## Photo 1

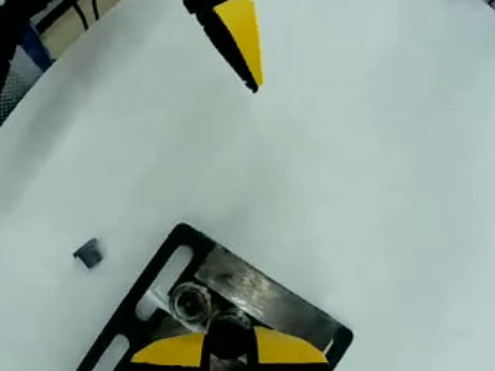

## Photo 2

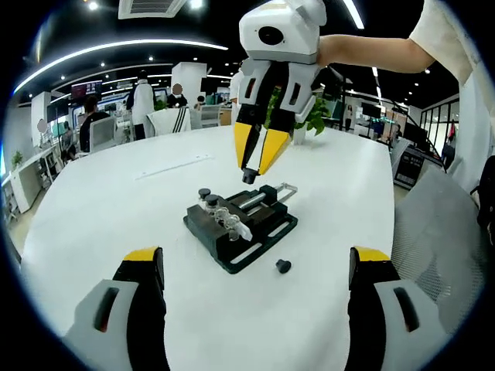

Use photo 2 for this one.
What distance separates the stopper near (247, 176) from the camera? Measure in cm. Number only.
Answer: 16.7
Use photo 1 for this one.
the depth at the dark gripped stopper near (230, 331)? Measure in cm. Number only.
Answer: 12.2
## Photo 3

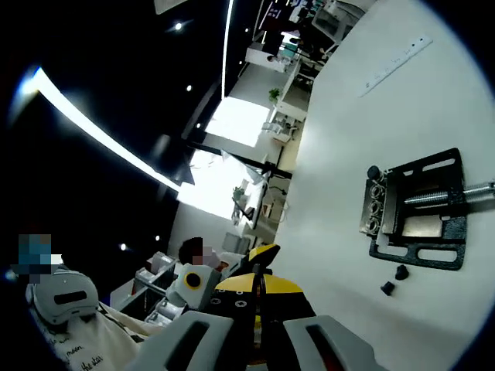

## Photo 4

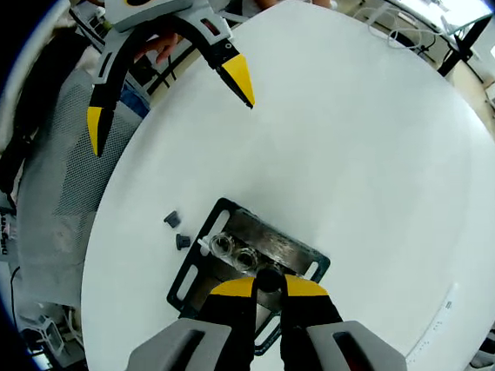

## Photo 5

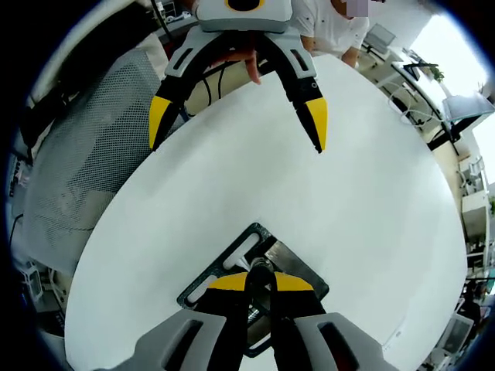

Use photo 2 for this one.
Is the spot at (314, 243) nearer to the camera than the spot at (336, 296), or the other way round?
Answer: spot at (336, 296)
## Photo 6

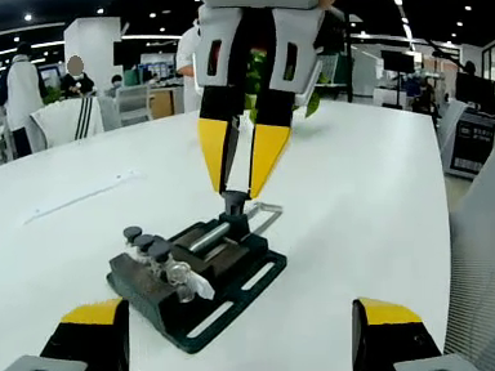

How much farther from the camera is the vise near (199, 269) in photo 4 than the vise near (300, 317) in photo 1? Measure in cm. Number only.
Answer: 3.7
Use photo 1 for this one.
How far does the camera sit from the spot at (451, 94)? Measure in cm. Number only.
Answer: 25.0
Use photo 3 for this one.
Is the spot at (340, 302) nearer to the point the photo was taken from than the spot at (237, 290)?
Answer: nope
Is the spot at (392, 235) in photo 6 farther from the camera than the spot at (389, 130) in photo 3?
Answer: yep
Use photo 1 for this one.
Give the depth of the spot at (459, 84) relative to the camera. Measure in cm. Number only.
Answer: 25.6
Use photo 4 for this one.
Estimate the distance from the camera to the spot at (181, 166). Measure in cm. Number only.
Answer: 21.4
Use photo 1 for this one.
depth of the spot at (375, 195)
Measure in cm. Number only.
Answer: 21.2
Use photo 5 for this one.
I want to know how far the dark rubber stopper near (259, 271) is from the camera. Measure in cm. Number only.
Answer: 12.0
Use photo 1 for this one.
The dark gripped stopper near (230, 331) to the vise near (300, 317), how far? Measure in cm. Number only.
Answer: 4.1
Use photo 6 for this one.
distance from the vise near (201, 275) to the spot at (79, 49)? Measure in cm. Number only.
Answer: 481.9
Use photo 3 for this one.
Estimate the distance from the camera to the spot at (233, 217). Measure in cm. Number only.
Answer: 402.5
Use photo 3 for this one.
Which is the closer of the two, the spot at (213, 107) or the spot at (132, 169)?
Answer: spot at (132, 169)
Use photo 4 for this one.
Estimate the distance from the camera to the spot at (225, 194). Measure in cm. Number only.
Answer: 20.0
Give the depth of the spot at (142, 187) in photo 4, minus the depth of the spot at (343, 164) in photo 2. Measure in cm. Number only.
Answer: -35.1
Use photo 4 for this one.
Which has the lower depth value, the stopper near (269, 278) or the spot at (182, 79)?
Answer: stopper near (269, 278)
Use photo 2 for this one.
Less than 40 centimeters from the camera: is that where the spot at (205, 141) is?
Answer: nope
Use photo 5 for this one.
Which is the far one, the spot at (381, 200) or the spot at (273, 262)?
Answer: spot at (381, 200)
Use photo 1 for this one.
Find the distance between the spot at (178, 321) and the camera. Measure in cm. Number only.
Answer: 13.7
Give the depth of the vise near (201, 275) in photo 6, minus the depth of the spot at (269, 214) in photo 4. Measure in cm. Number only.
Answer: 2.8
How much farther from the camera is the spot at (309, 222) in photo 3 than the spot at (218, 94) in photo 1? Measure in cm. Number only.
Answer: 21.1
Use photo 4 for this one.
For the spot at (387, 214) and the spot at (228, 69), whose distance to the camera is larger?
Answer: spot at (387, 214)
